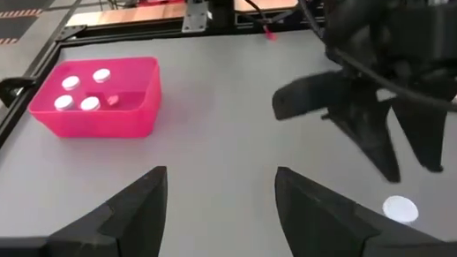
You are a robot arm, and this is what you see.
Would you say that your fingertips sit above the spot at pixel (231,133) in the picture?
no
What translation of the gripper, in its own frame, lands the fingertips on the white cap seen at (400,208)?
right 0.179 m, down 0.104 m and forward 0.125 m
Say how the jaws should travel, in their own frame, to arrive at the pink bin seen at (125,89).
left 0.138 m, down 0.053 m and forward 0.410 m
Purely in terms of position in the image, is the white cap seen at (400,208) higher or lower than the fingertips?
lower
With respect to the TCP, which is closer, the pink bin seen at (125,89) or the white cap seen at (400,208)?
white cap
